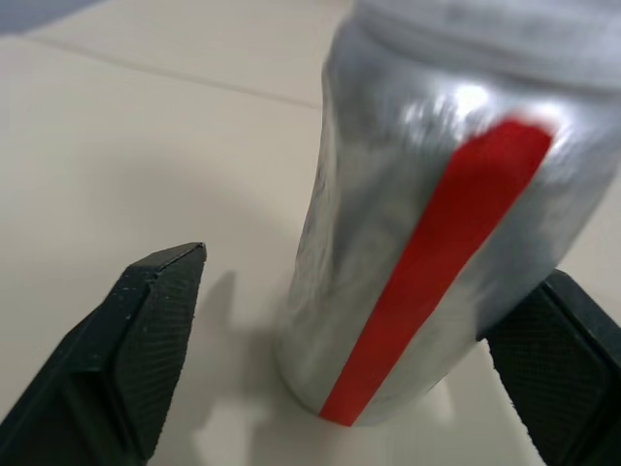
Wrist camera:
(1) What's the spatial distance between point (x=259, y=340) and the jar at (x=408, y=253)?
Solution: Around 8.2 centimeters.
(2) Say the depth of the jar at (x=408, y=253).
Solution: Around 6.1 centimeters.
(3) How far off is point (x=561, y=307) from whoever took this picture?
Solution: Around 6.7 centimeters.
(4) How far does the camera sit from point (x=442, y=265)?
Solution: Around 6.1 centimeters.
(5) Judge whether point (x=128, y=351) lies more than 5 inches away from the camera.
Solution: No.
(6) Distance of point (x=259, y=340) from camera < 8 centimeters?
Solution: No.
